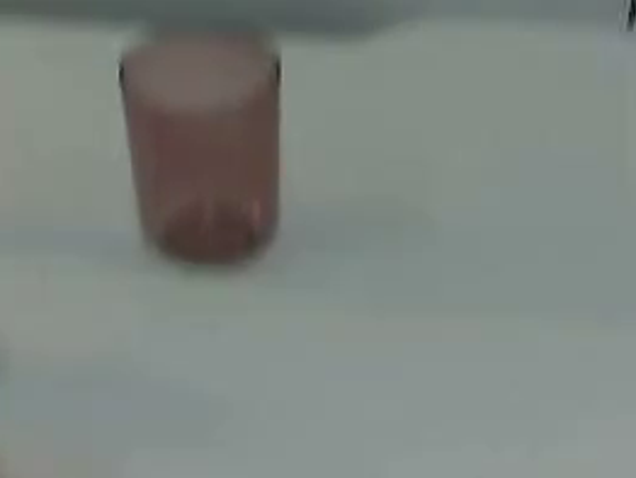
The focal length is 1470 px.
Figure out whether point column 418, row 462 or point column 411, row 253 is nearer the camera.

That's point column 418, row 462.

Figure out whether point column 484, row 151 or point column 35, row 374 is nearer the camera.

That's point column 35, row 374.

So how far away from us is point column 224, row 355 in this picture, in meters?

The depth is 0.626 metres.

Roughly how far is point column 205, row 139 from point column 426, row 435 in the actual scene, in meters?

About 0.151 metres, straight-line.

